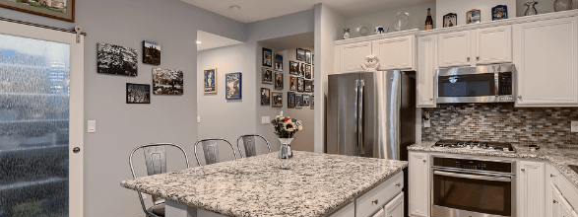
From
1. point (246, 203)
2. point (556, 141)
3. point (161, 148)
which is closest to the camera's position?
point (246, 203)

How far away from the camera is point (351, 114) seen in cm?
352

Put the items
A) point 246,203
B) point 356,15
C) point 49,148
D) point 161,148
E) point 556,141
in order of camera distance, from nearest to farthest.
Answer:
point 246,203 → point 161,148 → point 49,148 → point 556,141 → point 356,15

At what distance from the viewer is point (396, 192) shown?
2106mm

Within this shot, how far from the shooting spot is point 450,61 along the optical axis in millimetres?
3327

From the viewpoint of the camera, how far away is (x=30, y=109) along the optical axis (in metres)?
2.51

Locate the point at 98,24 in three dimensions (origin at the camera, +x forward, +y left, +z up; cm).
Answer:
(296, 185, 82)

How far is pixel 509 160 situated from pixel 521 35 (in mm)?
1216

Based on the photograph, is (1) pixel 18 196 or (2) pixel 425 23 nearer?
(1) pixel 18 196

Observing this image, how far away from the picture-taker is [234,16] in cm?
440

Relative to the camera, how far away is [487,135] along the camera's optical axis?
11.2 feet

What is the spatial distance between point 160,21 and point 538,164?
4011 mm

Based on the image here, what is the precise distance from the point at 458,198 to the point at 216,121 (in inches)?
142

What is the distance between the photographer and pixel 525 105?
9.87 feet

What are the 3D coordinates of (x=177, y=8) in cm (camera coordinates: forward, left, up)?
(374, 136, 122)

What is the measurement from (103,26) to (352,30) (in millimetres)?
3053

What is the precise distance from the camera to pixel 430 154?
10.3 ft

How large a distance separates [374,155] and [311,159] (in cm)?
130

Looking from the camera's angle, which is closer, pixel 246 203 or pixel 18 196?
pixel 246 203

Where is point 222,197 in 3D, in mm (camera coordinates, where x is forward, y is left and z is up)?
(1317, 288, -383)

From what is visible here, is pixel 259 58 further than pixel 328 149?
Yes

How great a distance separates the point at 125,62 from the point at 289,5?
205cm

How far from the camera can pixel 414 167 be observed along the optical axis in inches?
128
